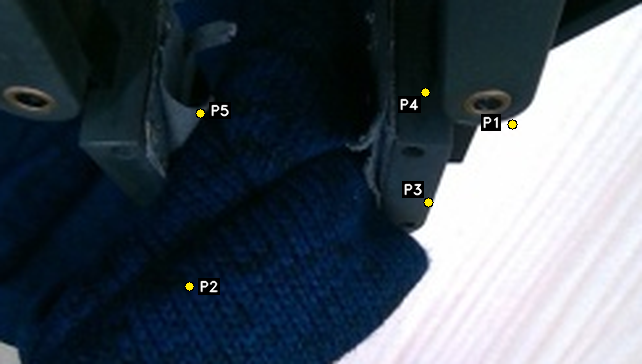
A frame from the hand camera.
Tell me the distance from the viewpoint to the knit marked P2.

83mm.

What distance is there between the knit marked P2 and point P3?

40mm.

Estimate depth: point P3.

93mm.

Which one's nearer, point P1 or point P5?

Point P5.

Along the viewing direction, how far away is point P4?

78mm.

